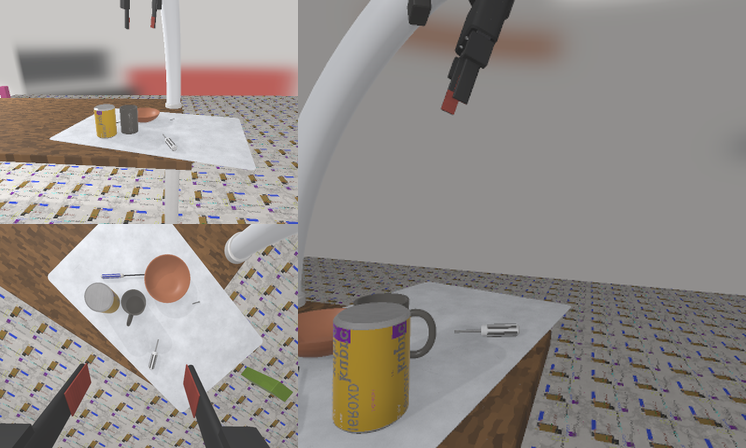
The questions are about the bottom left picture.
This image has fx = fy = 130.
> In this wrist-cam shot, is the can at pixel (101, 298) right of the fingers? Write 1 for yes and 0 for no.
0
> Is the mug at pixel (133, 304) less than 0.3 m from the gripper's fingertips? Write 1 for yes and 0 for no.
0
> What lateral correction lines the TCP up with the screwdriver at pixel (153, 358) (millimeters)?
23 mm right.
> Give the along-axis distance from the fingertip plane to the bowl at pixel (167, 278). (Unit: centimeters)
40 cm.
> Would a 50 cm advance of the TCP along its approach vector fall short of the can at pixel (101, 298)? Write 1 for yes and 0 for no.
0
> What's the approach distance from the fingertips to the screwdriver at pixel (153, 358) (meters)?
0.30 m.
